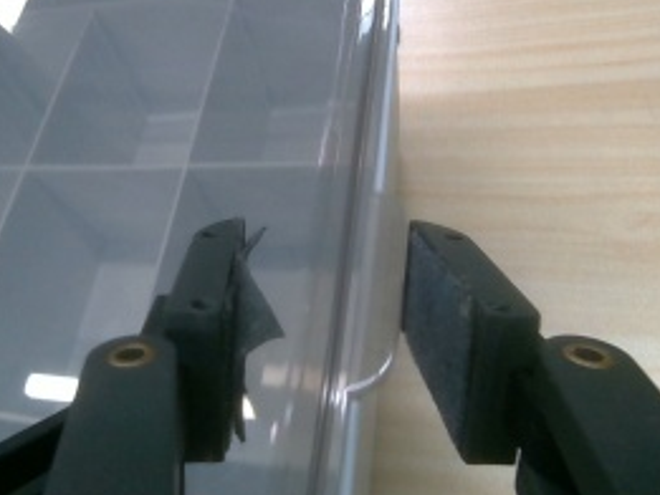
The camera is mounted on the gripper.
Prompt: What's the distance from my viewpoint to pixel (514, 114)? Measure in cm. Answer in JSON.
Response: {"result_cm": 21.3}

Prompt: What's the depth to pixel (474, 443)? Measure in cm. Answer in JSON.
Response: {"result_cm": 8.0}

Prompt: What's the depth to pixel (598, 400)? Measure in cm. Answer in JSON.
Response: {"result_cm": 6.5}

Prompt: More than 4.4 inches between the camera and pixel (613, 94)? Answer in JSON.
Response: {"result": true}

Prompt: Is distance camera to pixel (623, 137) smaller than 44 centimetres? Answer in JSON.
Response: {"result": true}

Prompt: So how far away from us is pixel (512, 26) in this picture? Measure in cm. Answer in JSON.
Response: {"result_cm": 23.0}

